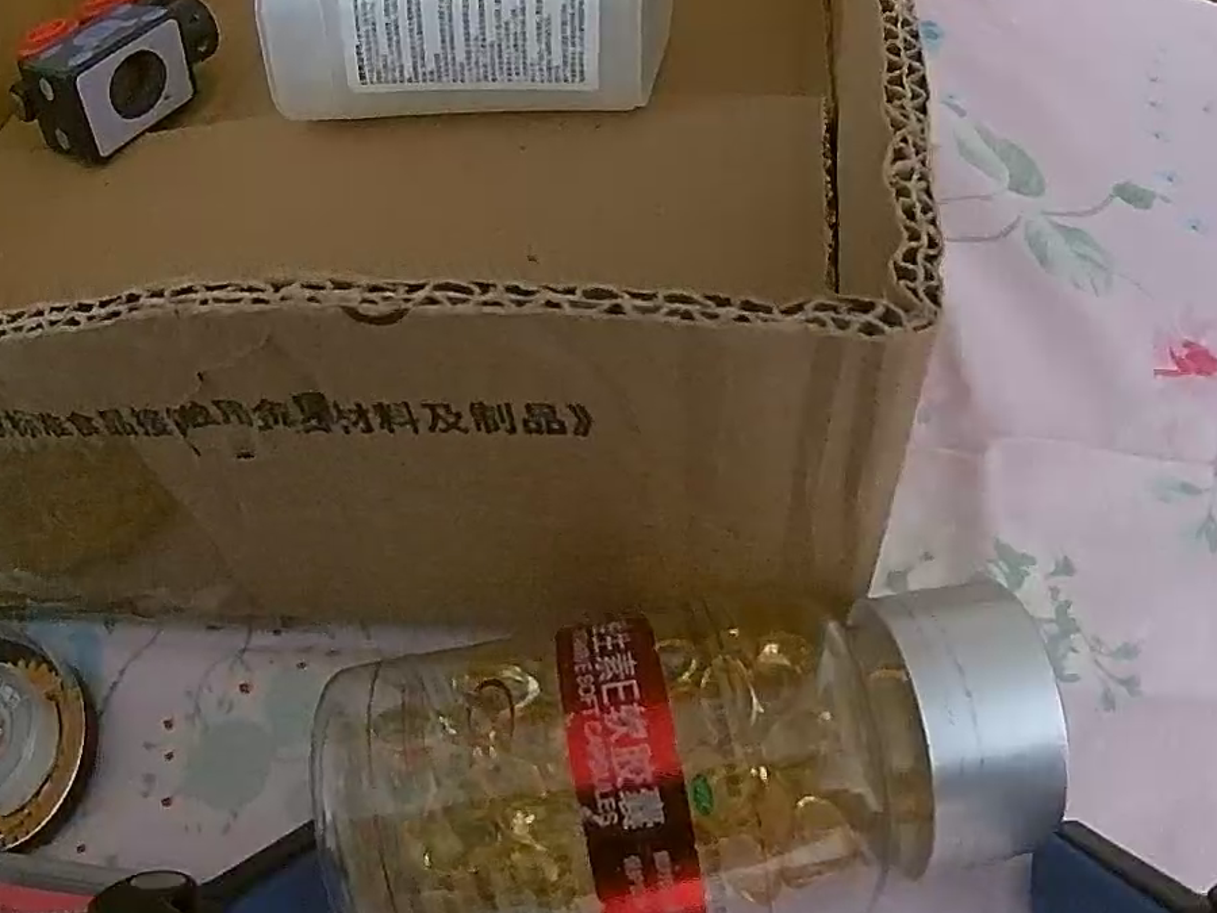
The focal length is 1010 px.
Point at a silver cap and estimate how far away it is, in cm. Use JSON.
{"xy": [971, 648], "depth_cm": 11.7}
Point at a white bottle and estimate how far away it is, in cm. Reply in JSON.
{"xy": [445, 2], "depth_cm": 16.8}
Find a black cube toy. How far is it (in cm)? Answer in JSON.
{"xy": [107, 69], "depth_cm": 18.2}
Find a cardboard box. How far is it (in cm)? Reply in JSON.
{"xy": [460, 368], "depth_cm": 10.0}
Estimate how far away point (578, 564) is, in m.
0.13
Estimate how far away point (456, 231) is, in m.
0.18
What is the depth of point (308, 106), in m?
0.19
